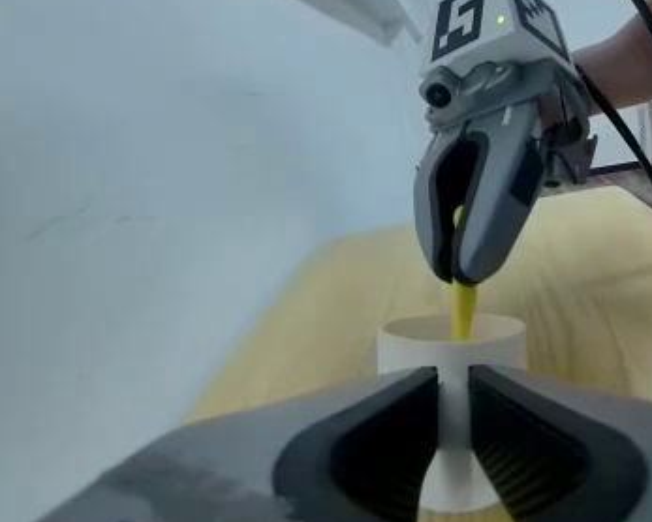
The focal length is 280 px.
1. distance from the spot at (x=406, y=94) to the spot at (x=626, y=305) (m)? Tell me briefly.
Best guess: 1.768 meters.
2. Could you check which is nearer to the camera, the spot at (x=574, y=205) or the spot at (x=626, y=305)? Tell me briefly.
Looks like the spot at (x=626, y=305).
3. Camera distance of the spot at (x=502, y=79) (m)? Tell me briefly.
Close to 0.112 meters.
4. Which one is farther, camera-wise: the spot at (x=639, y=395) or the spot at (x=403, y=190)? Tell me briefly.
Farther: the spot at (x=403, y=190)
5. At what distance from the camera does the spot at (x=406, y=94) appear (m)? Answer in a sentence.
I'd say 1.542 meters.
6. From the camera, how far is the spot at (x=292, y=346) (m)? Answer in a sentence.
Its depth is about 0.363 meters.
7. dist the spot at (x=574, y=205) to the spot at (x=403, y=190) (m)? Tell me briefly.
Around 0.991 meters.
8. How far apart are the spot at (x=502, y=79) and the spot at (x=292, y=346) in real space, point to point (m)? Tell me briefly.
Roughly 0.348 meters.
